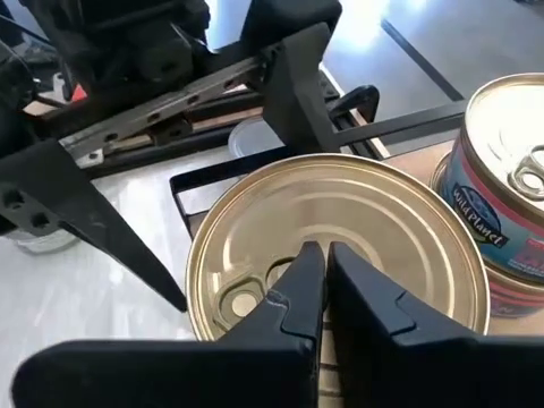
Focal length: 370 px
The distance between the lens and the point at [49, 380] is 3.6 cm.
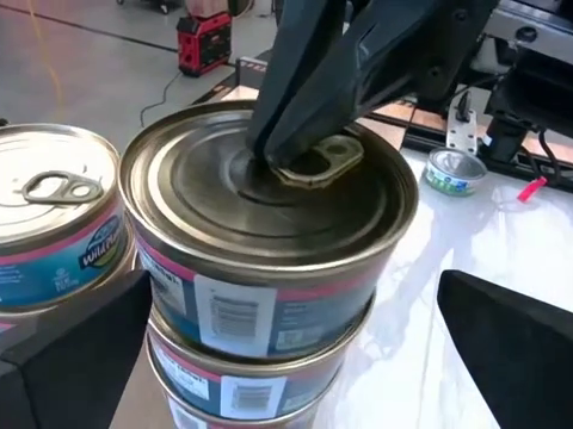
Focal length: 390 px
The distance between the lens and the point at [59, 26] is 340.9 cm.
